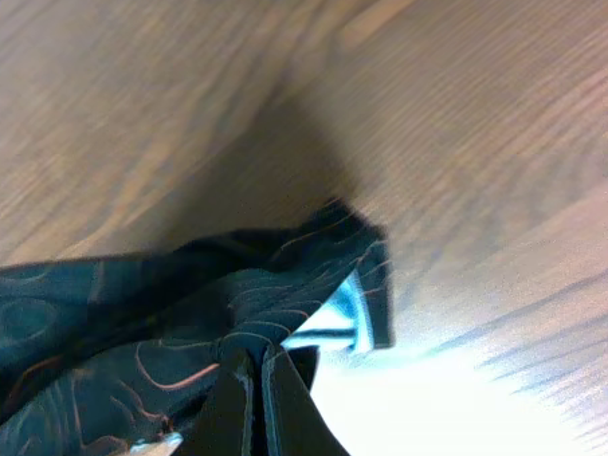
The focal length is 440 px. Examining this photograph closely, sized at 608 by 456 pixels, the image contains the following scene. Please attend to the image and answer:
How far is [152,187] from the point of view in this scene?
0.348 meters

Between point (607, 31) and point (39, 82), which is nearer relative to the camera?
point (607, 31)

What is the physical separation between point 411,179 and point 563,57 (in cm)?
12.6

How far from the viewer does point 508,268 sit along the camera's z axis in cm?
32.3

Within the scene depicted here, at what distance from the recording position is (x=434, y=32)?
31.9 cm

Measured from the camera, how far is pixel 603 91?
0.310 meters

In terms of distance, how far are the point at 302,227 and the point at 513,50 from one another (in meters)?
0.191

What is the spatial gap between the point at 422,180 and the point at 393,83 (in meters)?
0.073

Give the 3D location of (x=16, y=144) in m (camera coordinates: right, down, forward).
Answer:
(-0.256, -0.075, 0.360)

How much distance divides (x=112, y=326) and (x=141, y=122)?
0.575ft

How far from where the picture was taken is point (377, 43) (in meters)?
0.323

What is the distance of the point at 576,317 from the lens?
0.320 m

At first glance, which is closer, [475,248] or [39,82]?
[475,248]

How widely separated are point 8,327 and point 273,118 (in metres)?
0.305

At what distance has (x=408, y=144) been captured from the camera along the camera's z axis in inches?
12.81

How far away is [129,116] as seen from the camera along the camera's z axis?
1.138 ft

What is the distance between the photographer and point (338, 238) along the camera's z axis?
0.332 metres

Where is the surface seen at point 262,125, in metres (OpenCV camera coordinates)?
(-0.033, -0.080, 0.336)

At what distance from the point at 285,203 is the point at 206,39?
0.145 metres

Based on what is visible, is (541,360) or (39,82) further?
(39,82)

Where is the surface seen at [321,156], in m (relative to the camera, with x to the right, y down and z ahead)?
(0.012, -0.054, 0.332)
